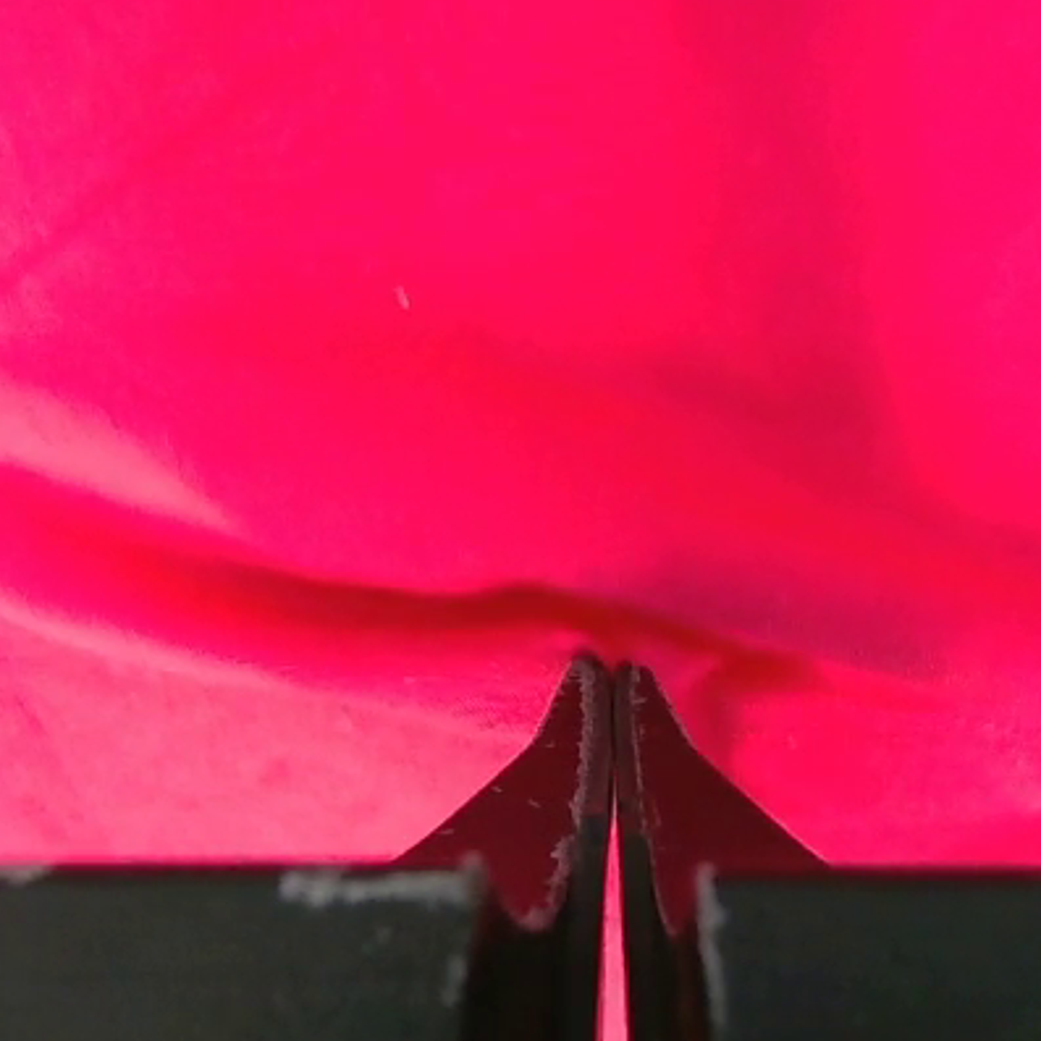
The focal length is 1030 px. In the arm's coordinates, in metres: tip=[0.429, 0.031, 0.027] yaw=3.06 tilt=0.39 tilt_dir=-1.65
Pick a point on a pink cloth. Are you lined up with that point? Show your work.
Pink cloth: at (856, 321)
Spot straight below the gripper: (612, 655)
Error right in the image ≈ 0.032 m
Error up in the image ≈ 0.051 m
Image right, in the arm's axes = (cos(yaw), sin(yaw)) = (cos(3.06), sin(3.06)) = (-0.997, 0.082)
Image up, in the arm's axes = (-sin(yaw), cos(yaw)) = (-0.082, -0.997)
Move = error right × image right + error up × image up = 0.032 × (-0.997, 0.082) + 0.051 × (-0.082, -0.997) = (-0.036, -0.048) m
Goal = tip + move = (0.429, 0.031) + (-0.036, -0.048) = (0.393, -0.017) m
Distance to move = √((-0.036)² + (-0.048)²) = 0.060 m
Lined up (within 0.02 m)? 0.060 ≥ 0.02, so no
